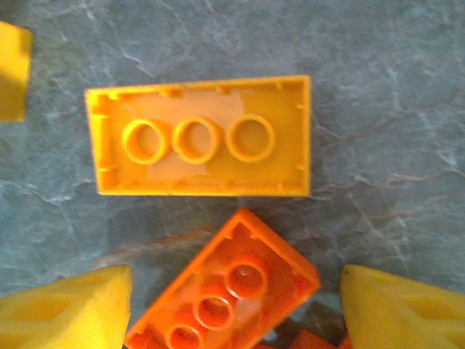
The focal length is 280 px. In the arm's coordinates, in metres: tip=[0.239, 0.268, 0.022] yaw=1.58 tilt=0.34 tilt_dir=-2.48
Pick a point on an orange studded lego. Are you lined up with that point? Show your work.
Orange studded lego: pixel (221, 137)
Spot straight below the gripper: (236, 279)
Error right in the image ≈ -0.005 m
Error up in the image ≈ 0.046 m
Image right, in the arm's axes = (cos(yaw), sin(yaw)) = (cos(1.58), sin(1.58)) = (-0.009, 1.000)
Image up, in the arm's axes = (-sin(yaw), cos(yaw)) = (-1.000, -0.009)
Move = error right × image right + error up × image up = -0.005 × (-0.009, 1.000) + 0.046 × (-1.000, -0.009) = (-0.046, -0.005) m
Target = tip + move = (0.239, 0.268) + (-0.046, -0.005) = (0.193, 0.263) m
Length of the move = √((-0.046)² + (-0.005)²) = 0.046 m
Lined up (within 0.02 m)? 0.046 ≥ 0.02, so no
